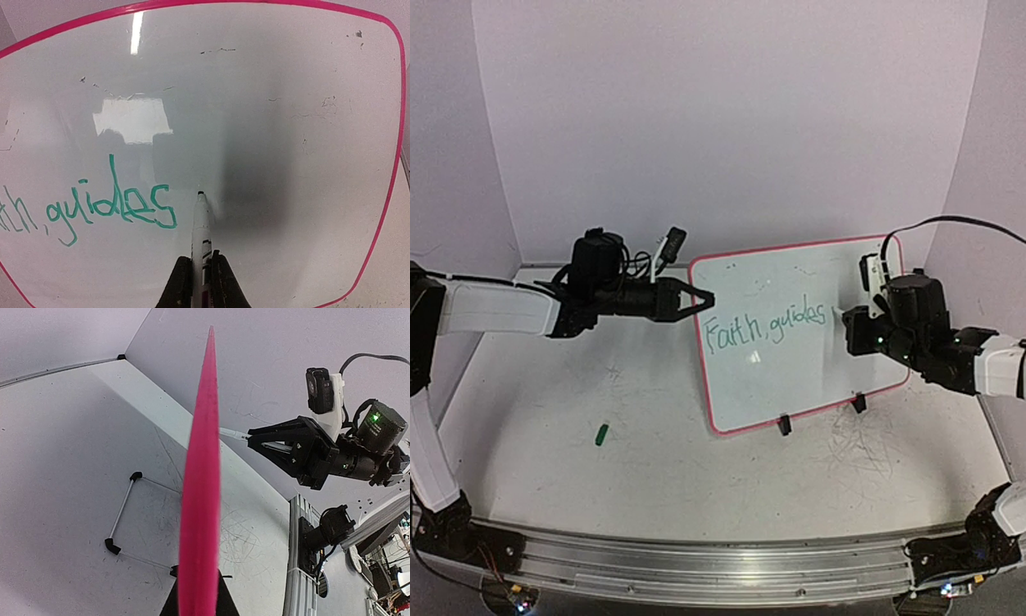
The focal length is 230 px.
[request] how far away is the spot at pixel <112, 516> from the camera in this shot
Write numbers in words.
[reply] three hundred eleven millimetres
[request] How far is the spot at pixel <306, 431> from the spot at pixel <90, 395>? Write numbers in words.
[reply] four hundred thirty-four millimetres
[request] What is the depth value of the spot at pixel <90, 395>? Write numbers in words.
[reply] four hundred forty-six millimetres
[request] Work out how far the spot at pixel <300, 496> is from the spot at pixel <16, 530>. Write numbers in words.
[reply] seven hundred forty-nine millimetres
